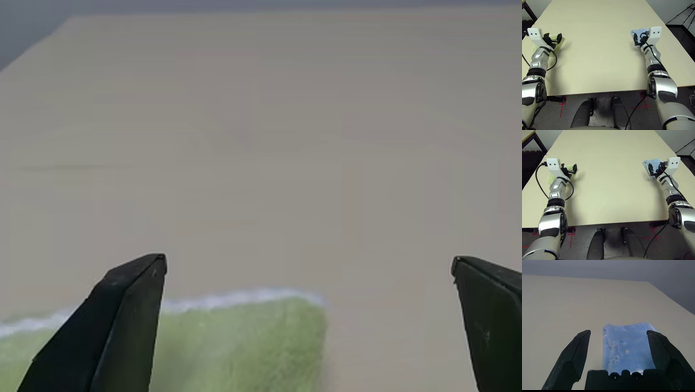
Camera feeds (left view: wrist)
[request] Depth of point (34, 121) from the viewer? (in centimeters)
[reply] I'd estimate 50.0 cm.
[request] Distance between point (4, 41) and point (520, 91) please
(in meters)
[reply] approx 0.949 m
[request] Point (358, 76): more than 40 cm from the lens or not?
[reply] yes
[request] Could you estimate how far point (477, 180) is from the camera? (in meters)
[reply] Maybe 0.371 m.
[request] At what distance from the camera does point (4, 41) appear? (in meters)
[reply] About 1.033 m.
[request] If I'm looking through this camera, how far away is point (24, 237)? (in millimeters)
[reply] 322 mm.
